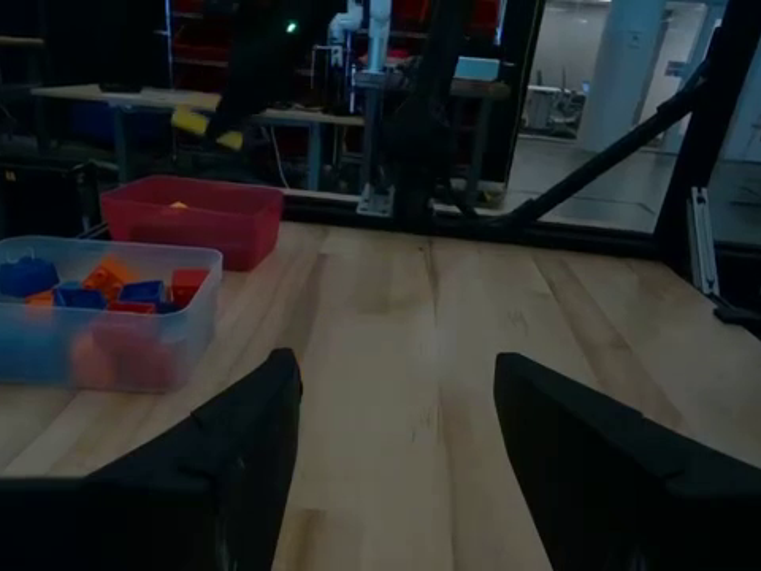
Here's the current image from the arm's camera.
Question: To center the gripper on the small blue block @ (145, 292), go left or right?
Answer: Left.

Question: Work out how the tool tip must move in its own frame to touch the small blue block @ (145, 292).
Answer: 18.0 centimeters left, 8.4 centimeters down, 28.2 centimeters forward.

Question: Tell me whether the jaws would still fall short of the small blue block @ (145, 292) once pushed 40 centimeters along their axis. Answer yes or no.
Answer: No.

